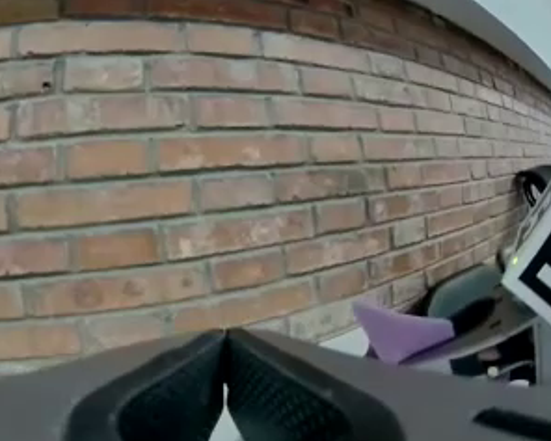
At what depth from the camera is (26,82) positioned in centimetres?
24.4

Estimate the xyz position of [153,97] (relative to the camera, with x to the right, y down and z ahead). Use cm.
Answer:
(-16.0, -16.6, 32.7)

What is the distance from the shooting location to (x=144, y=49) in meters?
0.314

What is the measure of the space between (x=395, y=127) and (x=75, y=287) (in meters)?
0.625

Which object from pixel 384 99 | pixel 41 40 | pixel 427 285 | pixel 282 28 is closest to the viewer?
pixel 41 40

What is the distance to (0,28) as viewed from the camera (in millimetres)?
211

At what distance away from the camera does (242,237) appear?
0.401 metres

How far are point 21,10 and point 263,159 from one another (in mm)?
424

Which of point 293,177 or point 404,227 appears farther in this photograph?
point 404,227

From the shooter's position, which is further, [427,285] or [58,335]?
[427,285]

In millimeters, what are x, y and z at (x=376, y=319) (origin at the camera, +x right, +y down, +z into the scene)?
(100, 96, 268)

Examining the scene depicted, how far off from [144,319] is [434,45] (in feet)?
2.918

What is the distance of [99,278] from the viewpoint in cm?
31.0

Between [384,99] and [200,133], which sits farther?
[384,99]

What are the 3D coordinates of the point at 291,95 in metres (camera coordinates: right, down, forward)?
(0.030, -0.203, 0.432)

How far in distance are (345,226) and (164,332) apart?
336mm

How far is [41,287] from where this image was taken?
0.900 ft

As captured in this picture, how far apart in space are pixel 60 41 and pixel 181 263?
35.3 cm

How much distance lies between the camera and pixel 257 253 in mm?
414

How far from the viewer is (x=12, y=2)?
21.1 centimetres

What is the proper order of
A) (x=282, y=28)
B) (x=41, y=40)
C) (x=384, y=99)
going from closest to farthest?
(x=41, y=40) < (x=282, y=28) < (x=384, y=99)

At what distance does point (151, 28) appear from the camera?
31.5 cm

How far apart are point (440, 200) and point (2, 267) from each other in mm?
825
